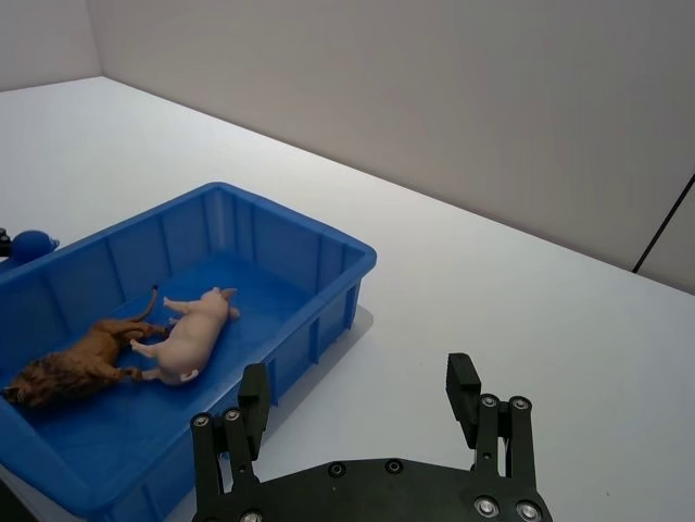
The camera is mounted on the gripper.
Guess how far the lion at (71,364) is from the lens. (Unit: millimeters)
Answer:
About 263 millimeters.
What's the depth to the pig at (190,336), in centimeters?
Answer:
Somewhere near 30.3 centimeters.
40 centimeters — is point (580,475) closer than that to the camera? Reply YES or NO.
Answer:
YES
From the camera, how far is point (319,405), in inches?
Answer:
Close to 11.9 inches.
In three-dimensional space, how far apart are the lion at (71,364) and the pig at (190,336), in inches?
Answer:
The distance is about 2.9 inches.
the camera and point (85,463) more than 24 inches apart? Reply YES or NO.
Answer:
NO
